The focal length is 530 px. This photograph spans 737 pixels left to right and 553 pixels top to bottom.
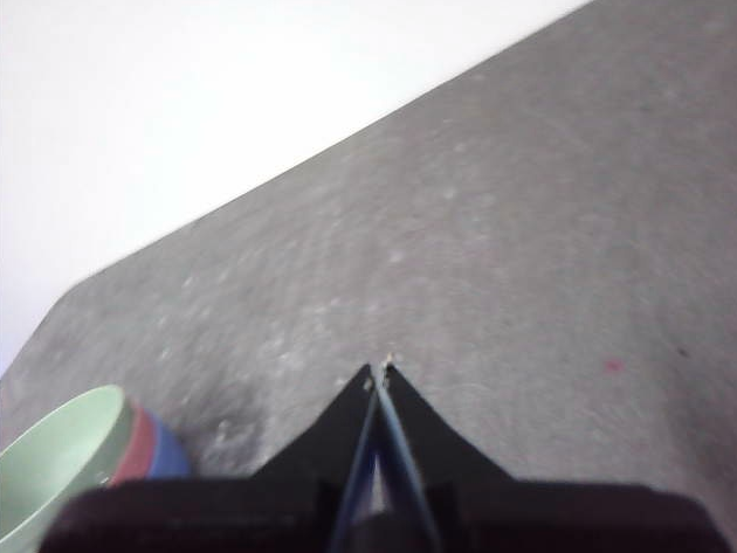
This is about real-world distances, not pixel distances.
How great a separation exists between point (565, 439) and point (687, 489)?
0.210 feet

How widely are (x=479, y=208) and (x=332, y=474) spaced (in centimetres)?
43.6

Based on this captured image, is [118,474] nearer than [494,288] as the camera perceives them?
Yes

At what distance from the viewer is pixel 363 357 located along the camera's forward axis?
1.434 feet

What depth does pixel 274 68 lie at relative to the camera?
752mm

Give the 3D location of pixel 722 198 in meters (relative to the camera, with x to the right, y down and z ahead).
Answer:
(0.235, -0.052, 0.348)

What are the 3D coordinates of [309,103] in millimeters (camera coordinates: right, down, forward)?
(-87, -256, 781)

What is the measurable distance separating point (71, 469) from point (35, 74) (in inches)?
23.94

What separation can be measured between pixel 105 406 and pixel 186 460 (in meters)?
0.078

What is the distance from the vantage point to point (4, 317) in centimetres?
99.0

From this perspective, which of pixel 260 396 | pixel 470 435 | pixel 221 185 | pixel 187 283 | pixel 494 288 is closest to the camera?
pixel 470 435

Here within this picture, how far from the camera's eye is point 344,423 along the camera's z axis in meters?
0.096

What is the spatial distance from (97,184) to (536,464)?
0.853 m

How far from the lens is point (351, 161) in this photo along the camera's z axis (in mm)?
731

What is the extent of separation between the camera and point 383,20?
70.2cm

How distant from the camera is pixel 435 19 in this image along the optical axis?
69.6cm

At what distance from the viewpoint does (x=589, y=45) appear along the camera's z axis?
0.588 metres

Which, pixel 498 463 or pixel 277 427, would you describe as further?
pixel 277 427

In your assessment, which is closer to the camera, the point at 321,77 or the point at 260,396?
the point at 260,396

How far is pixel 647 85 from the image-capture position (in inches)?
18.74

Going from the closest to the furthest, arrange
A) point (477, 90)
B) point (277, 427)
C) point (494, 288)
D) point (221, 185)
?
point (494, 288) → point (277, 427) → point (477, 90) → point (221, 185)

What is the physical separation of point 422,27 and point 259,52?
0.748ft

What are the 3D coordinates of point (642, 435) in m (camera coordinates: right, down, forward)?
(0.144, 0.084, 0.276)
